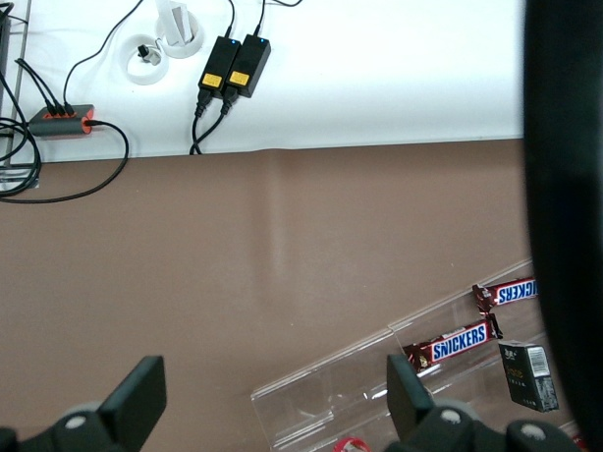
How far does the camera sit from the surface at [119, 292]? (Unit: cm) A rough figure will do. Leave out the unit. 59
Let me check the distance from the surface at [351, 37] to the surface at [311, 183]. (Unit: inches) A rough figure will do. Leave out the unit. 11
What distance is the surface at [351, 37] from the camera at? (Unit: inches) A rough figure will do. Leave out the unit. 27
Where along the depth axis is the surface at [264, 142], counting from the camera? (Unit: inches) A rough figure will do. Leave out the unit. 26
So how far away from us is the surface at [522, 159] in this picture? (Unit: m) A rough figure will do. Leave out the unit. 0.65
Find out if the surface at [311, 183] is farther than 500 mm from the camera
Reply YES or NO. YES
